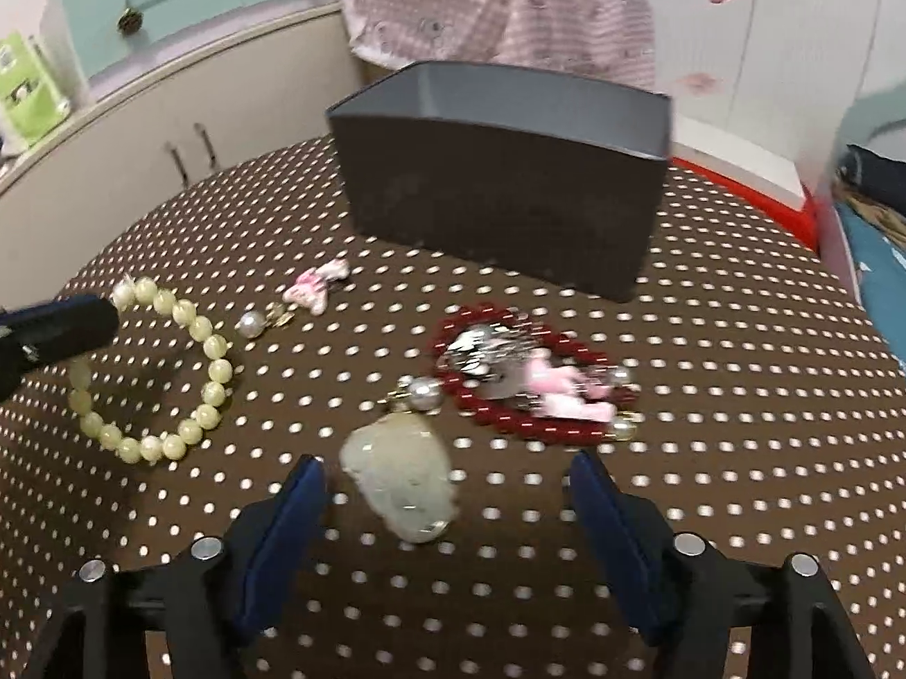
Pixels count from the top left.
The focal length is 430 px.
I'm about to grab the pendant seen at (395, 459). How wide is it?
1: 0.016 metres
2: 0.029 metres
2
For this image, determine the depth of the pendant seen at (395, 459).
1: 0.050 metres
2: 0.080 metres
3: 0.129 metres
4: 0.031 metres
3
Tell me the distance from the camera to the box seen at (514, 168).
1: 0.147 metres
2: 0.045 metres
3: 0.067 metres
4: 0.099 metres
1
